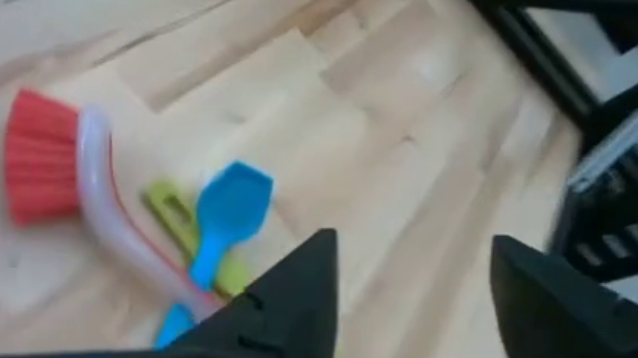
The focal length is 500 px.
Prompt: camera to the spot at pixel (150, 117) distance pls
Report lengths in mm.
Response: 323 mm.

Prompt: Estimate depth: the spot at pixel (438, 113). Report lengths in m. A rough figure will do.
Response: 0.48 m.

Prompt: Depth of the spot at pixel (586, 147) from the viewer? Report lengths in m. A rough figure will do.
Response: 0.60 m.

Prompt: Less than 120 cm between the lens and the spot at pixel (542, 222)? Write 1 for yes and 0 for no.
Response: 1

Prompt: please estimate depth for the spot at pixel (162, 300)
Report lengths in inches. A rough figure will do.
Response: 11 in.

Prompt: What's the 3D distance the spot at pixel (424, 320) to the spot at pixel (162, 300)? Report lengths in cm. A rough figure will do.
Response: 19 cm.

